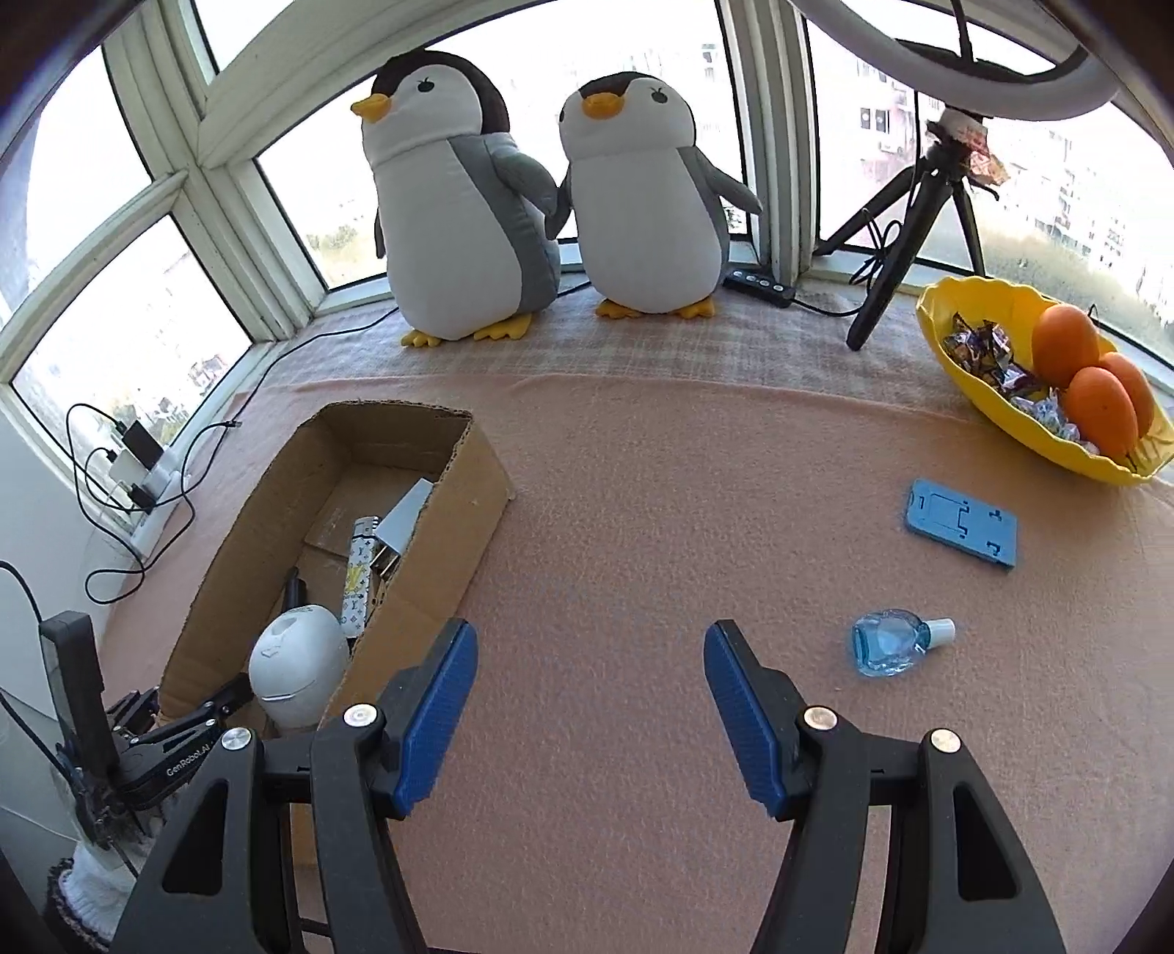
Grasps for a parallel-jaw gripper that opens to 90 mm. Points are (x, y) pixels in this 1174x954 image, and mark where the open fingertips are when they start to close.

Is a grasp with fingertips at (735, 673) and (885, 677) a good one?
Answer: No

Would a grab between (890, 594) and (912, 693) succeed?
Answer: Yes

